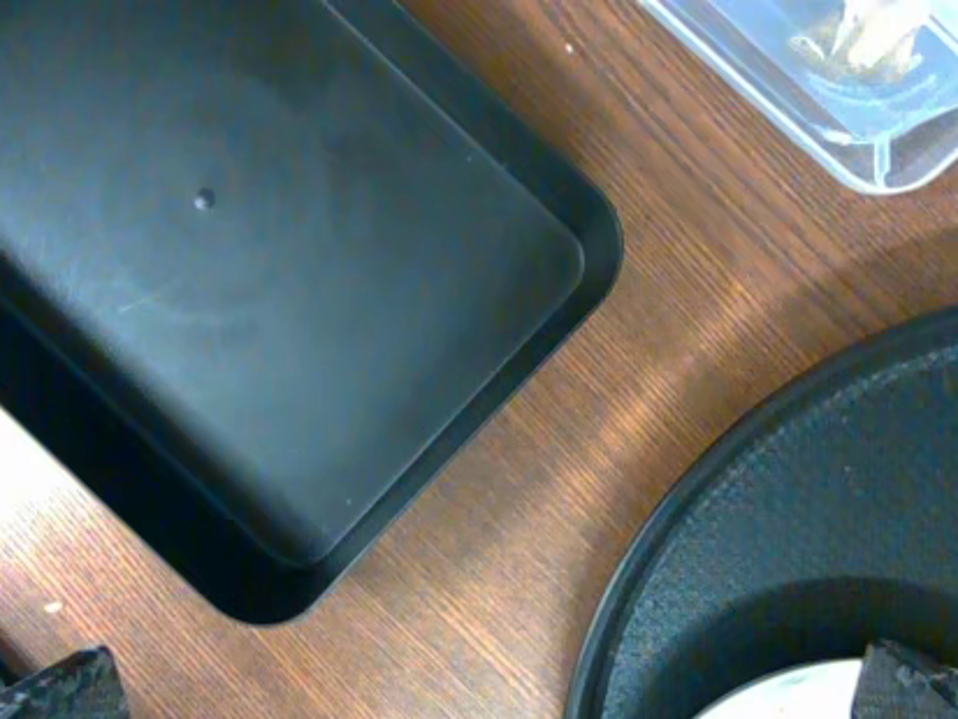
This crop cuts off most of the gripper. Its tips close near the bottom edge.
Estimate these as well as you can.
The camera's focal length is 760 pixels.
Input: How deep is the shallow black tray seen at (924, 506) relative to the fingertips, in the gripper's pointing direction, in centimeters? Leave out the unit.
Output: 16.0
Input: left or right of the gripper, the shallow black tray seen at (924, 506)?
Output: right
